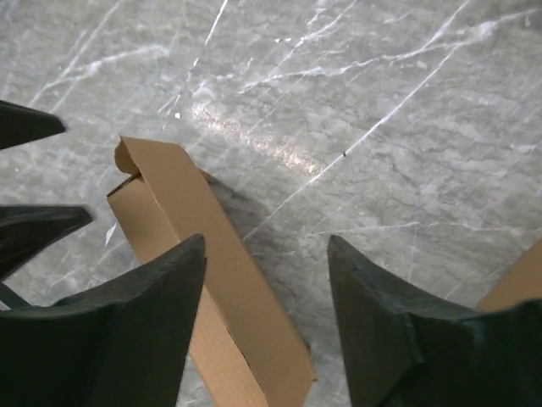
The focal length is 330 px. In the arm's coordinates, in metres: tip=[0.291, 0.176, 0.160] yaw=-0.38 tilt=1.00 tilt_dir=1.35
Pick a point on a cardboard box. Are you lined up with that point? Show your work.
Cardboard box: at (251, 356)
Where the gripper would land, going straight down: (314, 239)
Offset right in the image ≈ -0.017 m
Offset up in the image ≈ -0.061 m
Image right, in the arm's axes = (cos(yaw), sin(yaw)) = (cos(-0.38), sin(-0.38)) = (0.929, -0.371)
Image up, in the arm's axes = (-sin(yaw), cos(yaw)) = (0.371, 0.929)
Move = offset right · image right + offset up · image up = -0.017 · (0.929, -0.371) + (-0.061) · (0.371, 0.929) = (-0.038, -0.050) m
Goal = tip + move = (0.291, 0.176) + (-0.038, -0.050) = (0.253, 0.126) m
Length of the move = √((-0.038)² + (-0.050)²) = 0.063 m
Lined up (within 0.02 m)? 0.063 ≥ 0.02, so no
